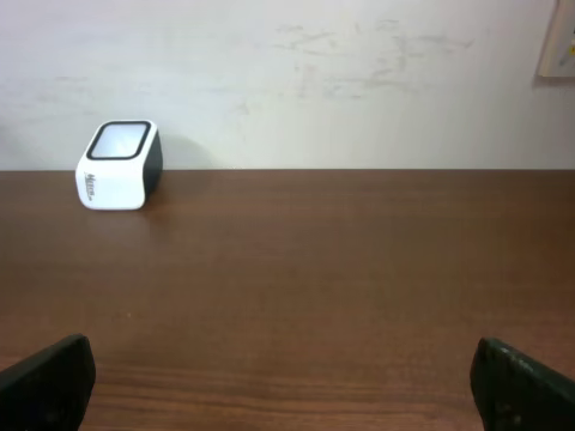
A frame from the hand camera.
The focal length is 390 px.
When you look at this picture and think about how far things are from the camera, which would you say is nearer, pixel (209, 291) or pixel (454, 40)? pixel (209, 291)
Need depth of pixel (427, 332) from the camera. 32.9 cm
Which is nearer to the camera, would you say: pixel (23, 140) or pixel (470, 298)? pixel (470, 298)
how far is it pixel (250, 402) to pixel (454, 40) 53.5 cm
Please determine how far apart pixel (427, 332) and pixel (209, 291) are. 20.1 cm
